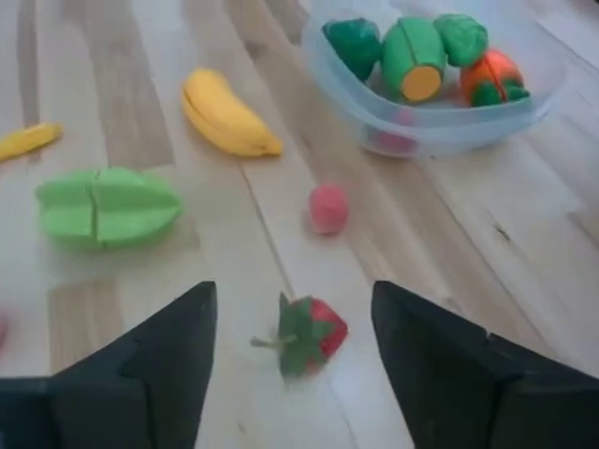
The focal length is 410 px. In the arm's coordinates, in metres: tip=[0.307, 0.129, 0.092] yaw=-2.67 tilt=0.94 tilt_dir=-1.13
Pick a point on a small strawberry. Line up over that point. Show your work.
Small strawberry: at (312, 329)
Going straight down, the gripper lands at: (268, 387)
Offset right in the image: about 0.019 m
Offset up in the image: about 0.021 m
Image right, in the arm's axes = (cos(yaw), sin(yaw)) = (cos(-2.67), sin(-2.67)) = (-0.891, -0.454)
Image up, in the arm's axes = (-sin(yaw), cos(yaw)) = (0.454, -0.891)
Move = offset right * image right + offset up * image up = 0.019 * (-0.891, -0.454) + 0.021 * (0.454, -0.891) = (-0.007, -0.027) m
New position = tip + move = (0.307, 0.129) + (-0.007, -0.027) = (0.300, 0.102) m
Length of the move = sqrt((-0.007)^2 + (-0.027)^2) = 0.028 m
Already lined up (within 0.02 m)? 0.028 >= 0.02, so no
